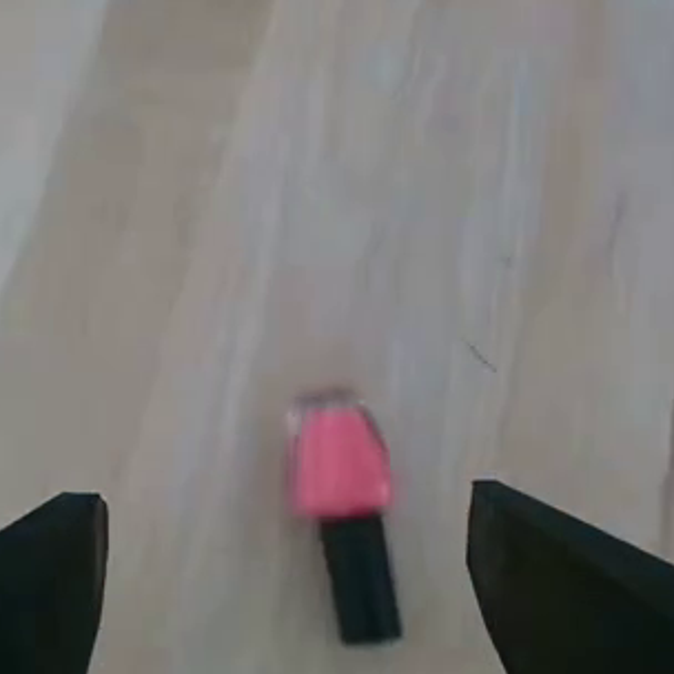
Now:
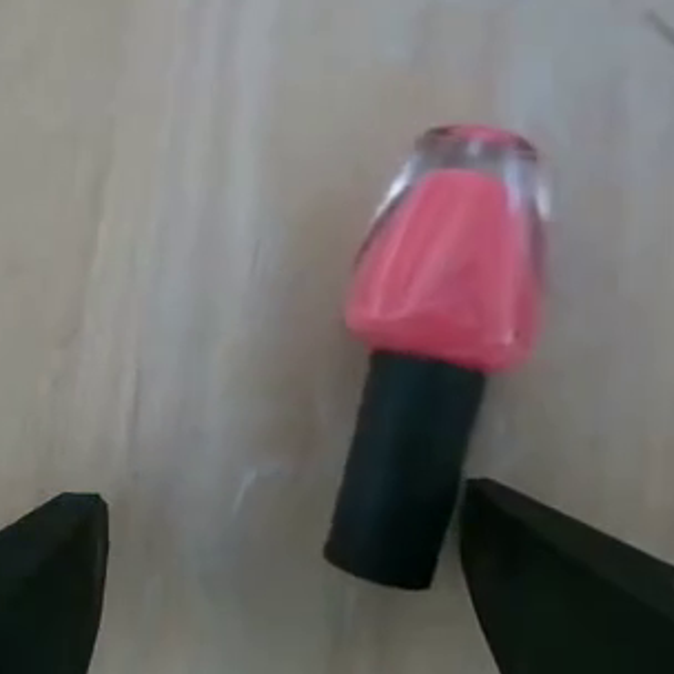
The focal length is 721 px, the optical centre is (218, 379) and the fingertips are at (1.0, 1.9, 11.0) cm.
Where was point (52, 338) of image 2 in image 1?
[106, 472]
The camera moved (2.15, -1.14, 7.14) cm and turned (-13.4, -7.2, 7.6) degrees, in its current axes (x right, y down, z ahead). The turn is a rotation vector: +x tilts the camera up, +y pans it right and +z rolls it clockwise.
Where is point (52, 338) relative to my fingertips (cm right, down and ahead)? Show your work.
Same point in image 1: (106, 472)
Lens distortion: small
With the camera's turn undone = (106, 472) rotated by (13.4, 7.2, -7.6) degrees = (200, 311)
Disparity in x = 200 − 52 = 148 px
Pixels from centre = 200 − 218 = -18 px
Depth = (focal length × move right − pixels from centre × move ahead) ÷ disparity = (721 × 2.15 − (-18) × 7.14) ÷ 148 = (1550.15 − (-128.52)) ÷ 148 = 1678.67 ÷ 148 = 11.3 cm
Right of the camera = (x − centre x) × depth ÷ focal length = (52 − 218) × 11.3 ÷ 721 = -2.6 cm
Down from the camera = (y − centre y) × depth ÷ focal length = (338 − 379) × 11.3 ÷ 721 = -0.6 cm
From the fingertips = (right, down, depth) − fingertips = (-2.6, -0.6, 11.3) − (1.0, 1.9, 11.0) = (-3.6, -2.5, 0.3) cm
Between the fingers? no
